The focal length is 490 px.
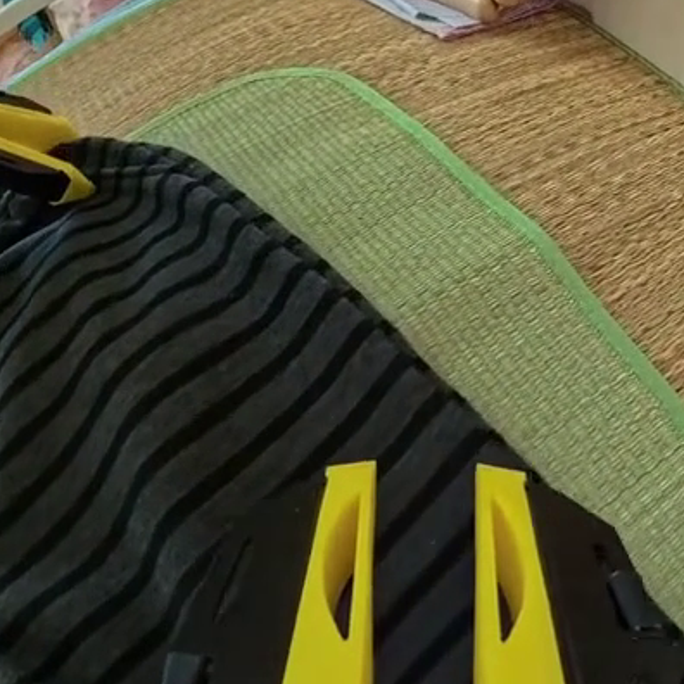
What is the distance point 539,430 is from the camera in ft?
0.783

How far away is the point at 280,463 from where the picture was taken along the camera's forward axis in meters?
0.228

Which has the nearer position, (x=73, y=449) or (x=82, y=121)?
(x=73, y=449)

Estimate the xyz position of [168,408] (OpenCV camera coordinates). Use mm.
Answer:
(-89, 30, 244)

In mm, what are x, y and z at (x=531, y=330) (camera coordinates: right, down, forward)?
(106, -10, 266)

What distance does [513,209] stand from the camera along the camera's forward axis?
30.9 cm

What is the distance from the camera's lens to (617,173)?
0.314 metres

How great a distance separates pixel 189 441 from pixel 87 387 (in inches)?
2.90

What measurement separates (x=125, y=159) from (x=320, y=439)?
276 millimetres

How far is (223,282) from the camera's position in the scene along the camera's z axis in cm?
28.3

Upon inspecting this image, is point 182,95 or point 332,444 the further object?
point 182,95

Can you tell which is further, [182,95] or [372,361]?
[182,95]

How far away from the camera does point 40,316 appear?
0.922 feet

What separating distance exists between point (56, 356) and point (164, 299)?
7.2 cm

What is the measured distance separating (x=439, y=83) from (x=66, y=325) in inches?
12.87

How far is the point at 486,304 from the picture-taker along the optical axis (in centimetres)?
27.8

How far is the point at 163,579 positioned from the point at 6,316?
0.210m

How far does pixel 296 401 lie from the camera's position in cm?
24.3

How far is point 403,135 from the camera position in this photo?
0.356m

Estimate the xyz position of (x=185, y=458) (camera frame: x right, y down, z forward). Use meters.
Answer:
(-0.078, 0.053, 0.231)

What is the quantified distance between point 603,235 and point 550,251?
42 mm
